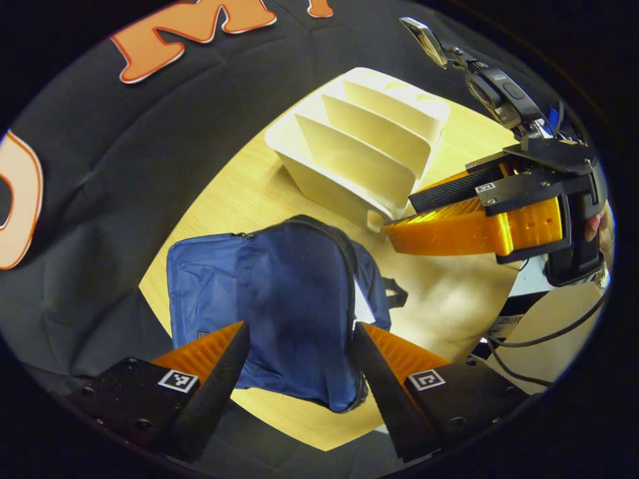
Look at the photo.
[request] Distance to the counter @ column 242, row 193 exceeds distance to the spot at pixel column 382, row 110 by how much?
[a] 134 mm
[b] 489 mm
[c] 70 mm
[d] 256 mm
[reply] [a]
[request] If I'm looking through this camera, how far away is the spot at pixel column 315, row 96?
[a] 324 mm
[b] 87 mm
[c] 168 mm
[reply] [a]
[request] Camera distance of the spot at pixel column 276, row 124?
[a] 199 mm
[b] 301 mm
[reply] [b]
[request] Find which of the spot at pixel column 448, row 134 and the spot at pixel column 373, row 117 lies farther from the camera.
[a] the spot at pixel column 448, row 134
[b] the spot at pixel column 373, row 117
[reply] [a]
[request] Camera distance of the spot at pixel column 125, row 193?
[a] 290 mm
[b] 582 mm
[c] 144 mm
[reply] [a]
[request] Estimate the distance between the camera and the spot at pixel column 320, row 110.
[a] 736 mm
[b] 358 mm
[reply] [b]
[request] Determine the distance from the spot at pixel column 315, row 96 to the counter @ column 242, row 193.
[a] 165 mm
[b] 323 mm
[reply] [b]
